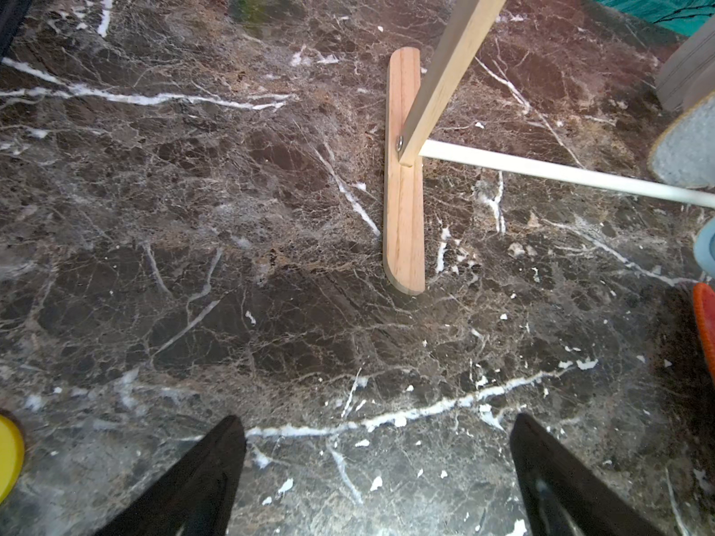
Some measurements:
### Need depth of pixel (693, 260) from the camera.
about 0.291 meters

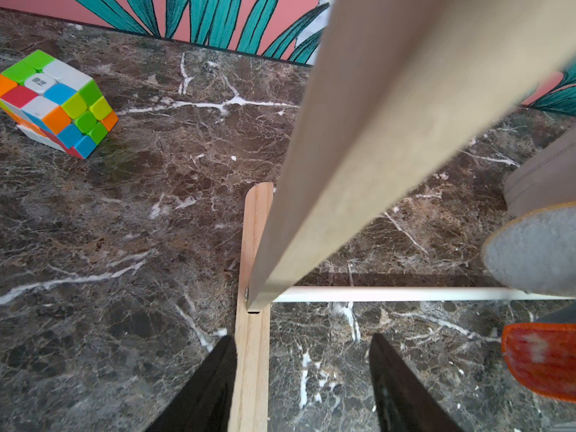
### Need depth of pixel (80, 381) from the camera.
about 0.192 meters

